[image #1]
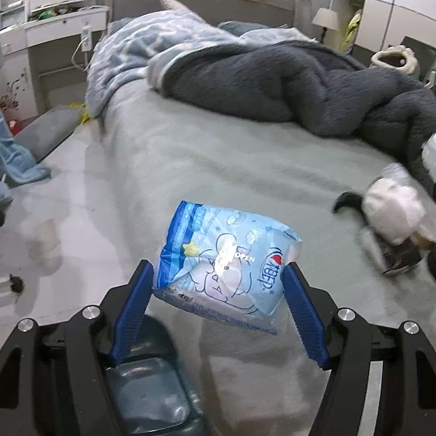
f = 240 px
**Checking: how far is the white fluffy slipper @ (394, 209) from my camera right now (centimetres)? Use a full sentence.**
The estimated depth of the white fluffy slipper @ (394, 209) from the camera is 18.5 cm.

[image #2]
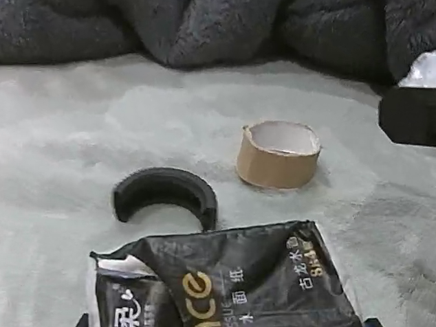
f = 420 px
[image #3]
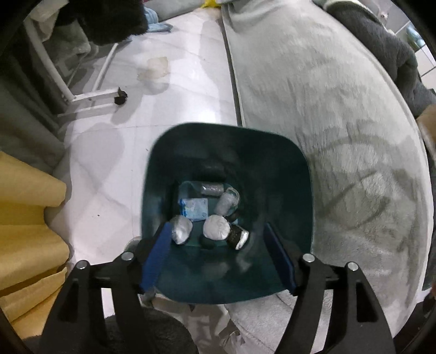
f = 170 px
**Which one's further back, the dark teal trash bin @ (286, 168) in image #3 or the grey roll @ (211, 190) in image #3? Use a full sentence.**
Between the dark teal trash bin @ (286, 168) in image #3 and the grey roll @ (211, 190) in image #3, the more distant from the lens is the grey roll.

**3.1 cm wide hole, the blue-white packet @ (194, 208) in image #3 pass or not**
No.

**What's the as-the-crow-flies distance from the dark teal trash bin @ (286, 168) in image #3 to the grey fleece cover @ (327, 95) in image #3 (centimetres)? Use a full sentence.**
In the real scene, the dark teal trash bin @ (286, 168) in image #3 and the grey fleece cover @ (327, 95) in image #3 are separated by 14.2 cm, point to point.

